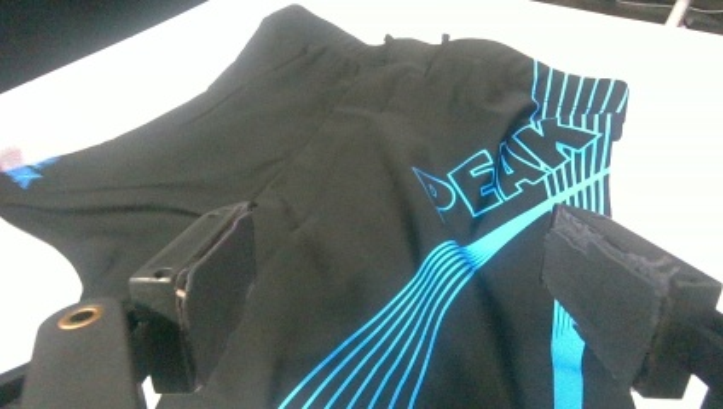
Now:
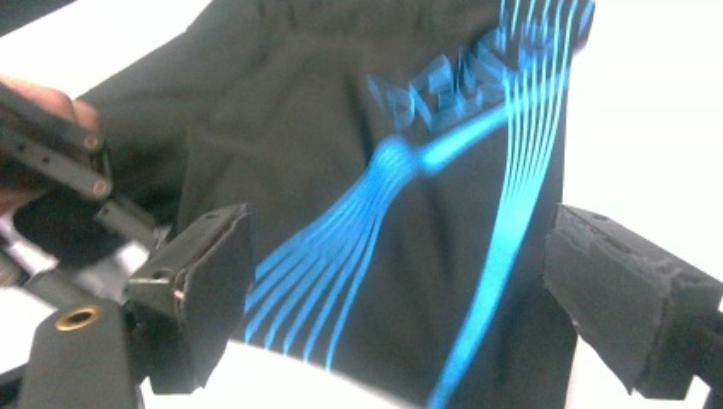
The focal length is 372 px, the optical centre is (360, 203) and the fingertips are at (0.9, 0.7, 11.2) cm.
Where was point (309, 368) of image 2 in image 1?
out of view
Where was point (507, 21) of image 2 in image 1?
[539, 110]
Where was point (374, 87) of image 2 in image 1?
[415, 174]
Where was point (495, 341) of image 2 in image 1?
out of view
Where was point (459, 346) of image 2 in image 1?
out of view
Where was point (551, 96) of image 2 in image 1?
[593, 182]
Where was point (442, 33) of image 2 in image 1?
[478, 117]
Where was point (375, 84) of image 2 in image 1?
[417, 170]
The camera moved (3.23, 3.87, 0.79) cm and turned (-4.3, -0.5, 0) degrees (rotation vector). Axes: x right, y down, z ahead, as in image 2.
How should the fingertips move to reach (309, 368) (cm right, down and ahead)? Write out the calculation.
Same point in image 1: out of view, so can't triangulate
Estimated depth ≈ 15.9 cm
Right of the camera = (x − centre x) × depth ÷ focal length = (309 − 360) × 15.9 ÷ 372 = -2.2 cm
Down from the camera = (y − centre y) × depth ÷ focal length = (368 − 203) × 15.9 ÷ 372 = 7.1 cm
Offset = (right, down, depth) − fingertips = (-2.2, 7.1, 15.9) − (0.9, 0.7, 11.2) = (-3.1, 6.4, 4.7) cm
Would closing now pinch that exact spot? no
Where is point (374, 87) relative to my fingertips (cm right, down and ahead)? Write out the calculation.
Same point in image 1: (415, 174)
Lens distortion: small
Corrected for the turn = (415, 174) rotated by (4.3, 0.5, 0) degrees = (419, 146)
Shift in y = 146 − 87 = 59 px
Pixels from centre = 146 − 203 = -57 px
Depth = (focal length × move down − pixels from centre × move ahead) ÷ shift = (372 × 3.87 − (-57) × 0.79) ÷ 59 = (1439.64 − (-45.03)) ÷ 59 = 1484.67 ÷ 59 = 25.2 cm
Right of the camera = (x − centre x) × depth ÷ focal length = (374 − 360) × 25.2 ÷ 372 = 0.9 cm
Down from the camera = (y − centre y) × depth ÷ focal length = (87 − 203) × 25.2 ÷ 372 = -7.9 cm
Offset = (right, down, depth) − fingertips = (0.9, -7.9, 25.2) − (0.9, 0.7, 11.2) = (0.0, -8.6, 14.0) cm
Would closing now pinch that exact spot? no
